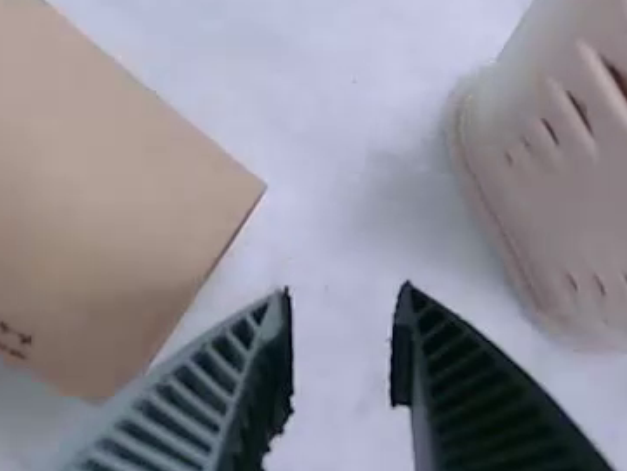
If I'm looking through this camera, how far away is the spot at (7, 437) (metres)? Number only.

0.182

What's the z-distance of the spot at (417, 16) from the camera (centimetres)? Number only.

17.7

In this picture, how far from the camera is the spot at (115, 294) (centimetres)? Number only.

12.6

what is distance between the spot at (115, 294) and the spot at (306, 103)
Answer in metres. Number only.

0.071

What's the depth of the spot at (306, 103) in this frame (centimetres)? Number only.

17.7

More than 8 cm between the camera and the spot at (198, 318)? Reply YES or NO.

YES

